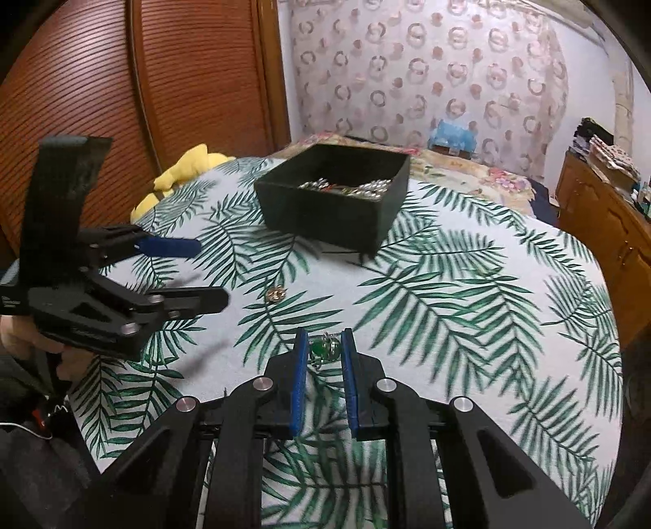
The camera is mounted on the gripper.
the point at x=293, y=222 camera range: 24.0 cm
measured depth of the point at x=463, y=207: 26.9 cm
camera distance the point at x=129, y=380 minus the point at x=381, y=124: -165.1 cm
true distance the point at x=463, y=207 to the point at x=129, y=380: 39.5 cm
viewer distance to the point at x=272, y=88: 113.1 cm
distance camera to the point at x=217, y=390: 14.6 cm
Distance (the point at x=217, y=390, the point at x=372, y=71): 221.5 cm
